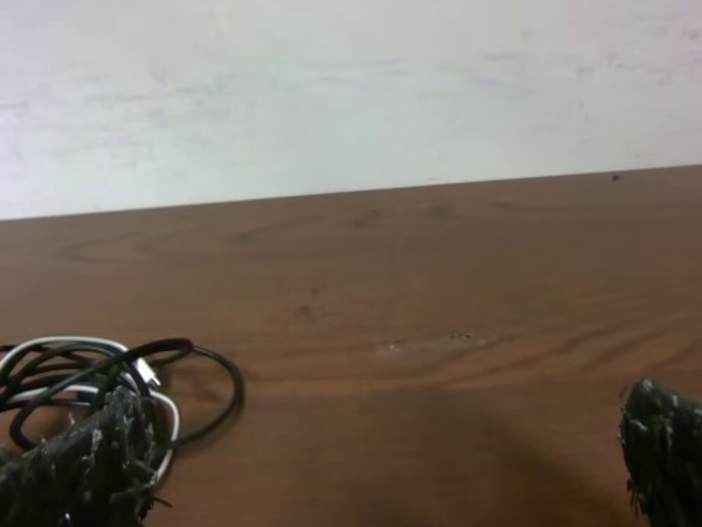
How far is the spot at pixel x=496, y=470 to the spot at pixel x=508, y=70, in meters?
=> ~0.441 meters.
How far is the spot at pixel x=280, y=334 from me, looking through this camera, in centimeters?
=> ~38.2 centimeters.
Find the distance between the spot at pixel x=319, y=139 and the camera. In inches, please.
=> ~22.6 inches.
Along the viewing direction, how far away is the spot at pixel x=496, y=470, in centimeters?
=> ~26.2 centimeters.
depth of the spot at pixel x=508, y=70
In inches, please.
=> ~20.9 inches.
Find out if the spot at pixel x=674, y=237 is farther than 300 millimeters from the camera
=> Yep.
